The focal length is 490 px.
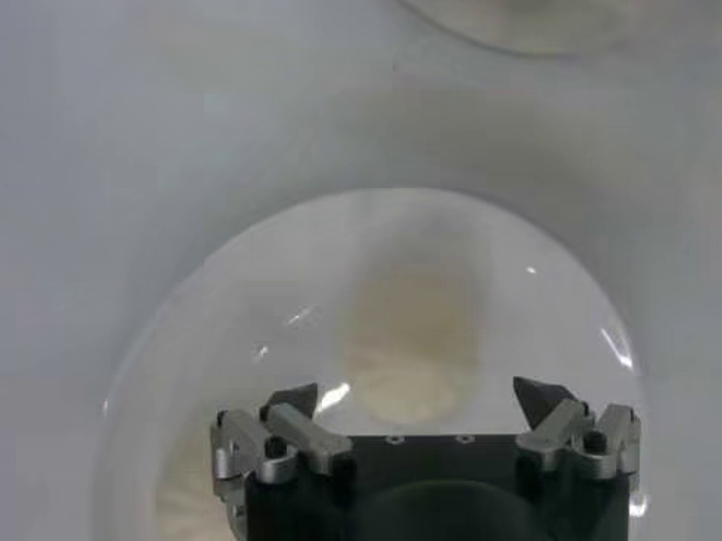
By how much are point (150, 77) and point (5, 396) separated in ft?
0.58

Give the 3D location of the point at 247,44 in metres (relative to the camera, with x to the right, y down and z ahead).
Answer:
(-0.061, -0.123, 0.270)

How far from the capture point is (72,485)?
254 mm

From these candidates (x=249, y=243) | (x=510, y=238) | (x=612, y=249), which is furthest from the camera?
(x=612, y=249)

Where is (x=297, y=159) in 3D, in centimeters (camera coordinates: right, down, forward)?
(-3.5, -6.1, 27.3)

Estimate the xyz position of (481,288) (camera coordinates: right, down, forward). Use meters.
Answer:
(0.071, 0.011, 0.279)

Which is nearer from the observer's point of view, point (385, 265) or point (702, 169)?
point (385, 265)

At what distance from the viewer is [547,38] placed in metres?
0.29

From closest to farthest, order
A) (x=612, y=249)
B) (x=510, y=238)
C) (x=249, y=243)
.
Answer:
(x=249, y=243), (x=510, y=238), (x=612, y=249)

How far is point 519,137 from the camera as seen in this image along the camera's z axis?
295 millimetres

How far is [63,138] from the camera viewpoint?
0.839ft

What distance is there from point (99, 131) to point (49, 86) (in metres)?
0.03

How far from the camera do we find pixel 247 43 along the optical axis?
0.27 m

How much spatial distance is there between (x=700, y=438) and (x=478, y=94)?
0.28 metres

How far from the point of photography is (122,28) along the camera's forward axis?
0.854 ft

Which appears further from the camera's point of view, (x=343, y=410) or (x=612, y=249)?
(x=612, y=249)

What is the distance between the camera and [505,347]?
0.28m

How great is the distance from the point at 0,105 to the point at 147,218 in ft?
0.28

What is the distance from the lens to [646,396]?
0.31 metres

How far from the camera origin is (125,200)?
0.852 ft

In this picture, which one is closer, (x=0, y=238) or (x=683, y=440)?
(x=0, y=238)

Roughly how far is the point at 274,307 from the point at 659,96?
0.28 m

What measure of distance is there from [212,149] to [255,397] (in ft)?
0.44
